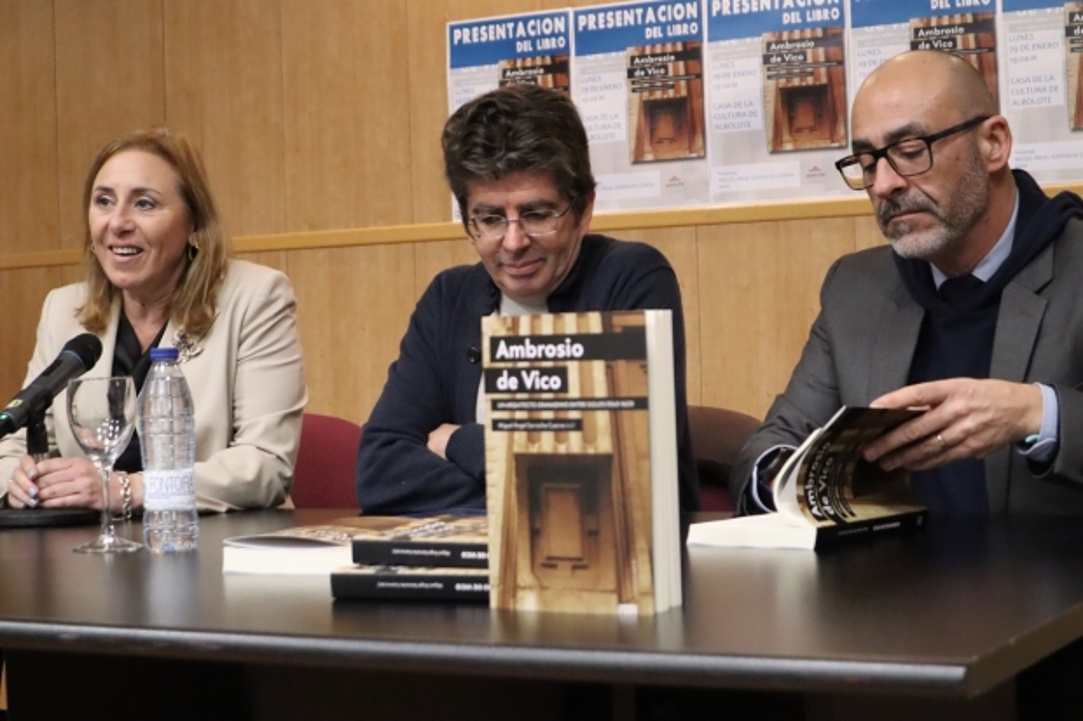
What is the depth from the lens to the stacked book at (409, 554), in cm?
135.9
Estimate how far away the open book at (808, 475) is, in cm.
176.2
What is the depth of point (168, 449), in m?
1.946
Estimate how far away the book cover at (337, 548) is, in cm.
157.5
